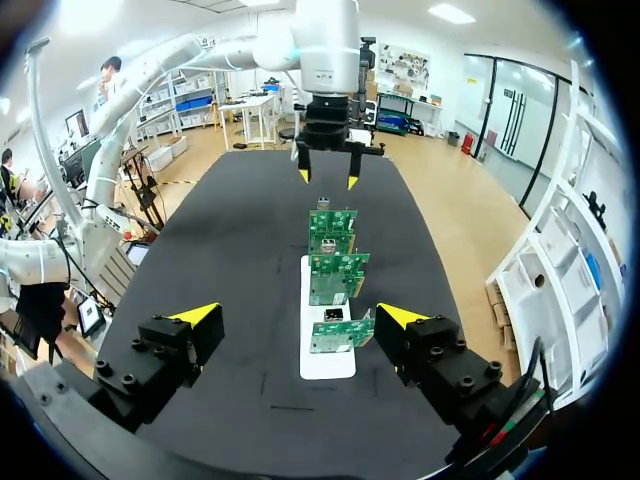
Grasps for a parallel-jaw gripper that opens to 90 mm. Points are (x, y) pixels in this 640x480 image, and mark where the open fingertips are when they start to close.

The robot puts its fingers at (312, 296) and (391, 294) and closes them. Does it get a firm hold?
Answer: No

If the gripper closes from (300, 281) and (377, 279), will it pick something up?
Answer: No

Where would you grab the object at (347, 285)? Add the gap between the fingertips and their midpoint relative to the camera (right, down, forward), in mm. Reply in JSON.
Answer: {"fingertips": [[300, 266], [373, 266]], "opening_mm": 87, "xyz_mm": [36, 38, 241]}

